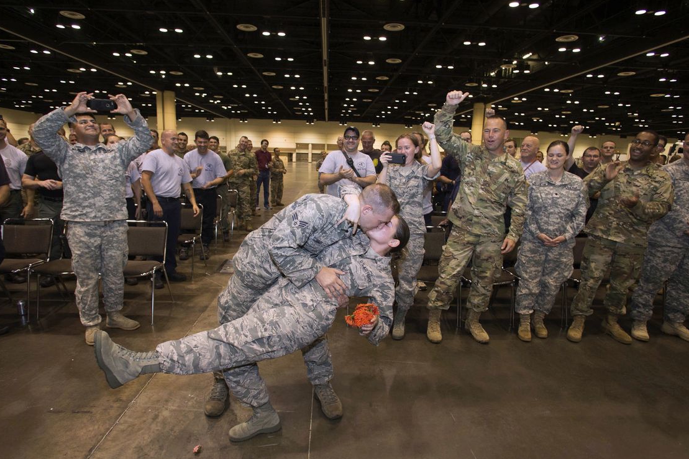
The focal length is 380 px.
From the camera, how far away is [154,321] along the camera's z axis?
371cm

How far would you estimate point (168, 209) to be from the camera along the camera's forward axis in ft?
15.5

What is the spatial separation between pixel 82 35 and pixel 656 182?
13506mm

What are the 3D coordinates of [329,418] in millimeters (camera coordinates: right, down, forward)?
(-95, 1209, 2436)

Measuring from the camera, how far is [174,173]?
4.68 metres

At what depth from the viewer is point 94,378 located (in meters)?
2.75

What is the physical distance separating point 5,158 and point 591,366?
660 centimetres

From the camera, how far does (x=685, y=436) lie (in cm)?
244

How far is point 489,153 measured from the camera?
3448mm

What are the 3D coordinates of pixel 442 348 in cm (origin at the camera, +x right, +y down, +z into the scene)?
(89, 108, 348)

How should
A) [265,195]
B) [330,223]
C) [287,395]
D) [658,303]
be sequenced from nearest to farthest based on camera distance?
1. [330,223]
2. [287,395]
3. [658,303]
4. [265,195]

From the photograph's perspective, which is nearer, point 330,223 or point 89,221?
point 330,223

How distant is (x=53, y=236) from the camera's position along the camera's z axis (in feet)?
13.7

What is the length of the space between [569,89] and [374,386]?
16.9m

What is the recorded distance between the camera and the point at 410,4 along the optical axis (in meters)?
9.10

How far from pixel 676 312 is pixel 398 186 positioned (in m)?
3.20

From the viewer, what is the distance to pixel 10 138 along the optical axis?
20.7 ft

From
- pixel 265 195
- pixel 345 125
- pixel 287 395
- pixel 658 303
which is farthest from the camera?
pixel 345 125

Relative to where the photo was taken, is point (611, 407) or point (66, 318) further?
point (66, 318)

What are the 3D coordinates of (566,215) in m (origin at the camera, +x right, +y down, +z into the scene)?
(2.06, -0.13, 3.58)

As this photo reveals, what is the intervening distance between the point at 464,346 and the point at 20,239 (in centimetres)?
441

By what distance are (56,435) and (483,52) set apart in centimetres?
1295

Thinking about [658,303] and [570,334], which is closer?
[570,334]
